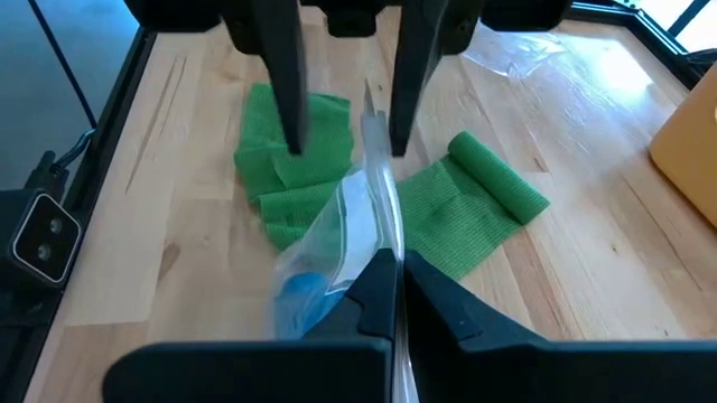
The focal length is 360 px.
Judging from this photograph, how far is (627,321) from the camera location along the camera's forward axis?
281 mm

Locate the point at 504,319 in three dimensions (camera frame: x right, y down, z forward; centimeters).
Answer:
(2.5, 2.1, 6.5)

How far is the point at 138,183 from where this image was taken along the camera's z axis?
0.915ft

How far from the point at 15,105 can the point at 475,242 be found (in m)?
1.525

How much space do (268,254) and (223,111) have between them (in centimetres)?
15.8

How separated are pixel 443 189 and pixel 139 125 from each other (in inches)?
10.65

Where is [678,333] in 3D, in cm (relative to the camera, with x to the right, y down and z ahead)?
(24.6, 10.3, 28.2)

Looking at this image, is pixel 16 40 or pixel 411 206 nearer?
pixel 411 206

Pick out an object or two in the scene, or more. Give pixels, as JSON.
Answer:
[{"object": "blue roll", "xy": [299, 293]}]

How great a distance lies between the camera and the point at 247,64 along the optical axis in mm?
384

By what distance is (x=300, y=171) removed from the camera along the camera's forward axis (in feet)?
0.966

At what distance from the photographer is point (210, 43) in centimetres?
39.6

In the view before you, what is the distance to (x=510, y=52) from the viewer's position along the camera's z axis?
498 millimetres

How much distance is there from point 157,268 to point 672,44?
0.762 meters

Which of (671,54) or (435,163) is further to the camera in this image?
(671,54)

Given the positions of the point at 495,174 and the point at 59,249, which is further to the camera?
the point at 495,174

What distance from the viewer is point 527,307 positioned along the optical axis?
0.273 metres

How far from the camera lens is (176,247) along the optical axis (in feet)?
0.832
